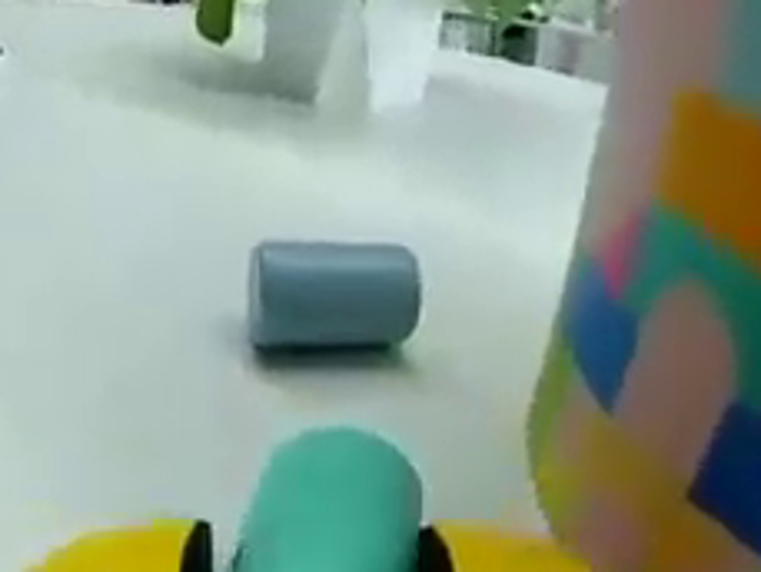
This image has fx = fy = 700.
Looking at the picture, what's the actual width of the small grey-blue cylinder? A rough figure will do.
28mm wide.
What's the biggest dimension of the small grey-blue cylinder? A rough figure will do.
Roughly 46mm.
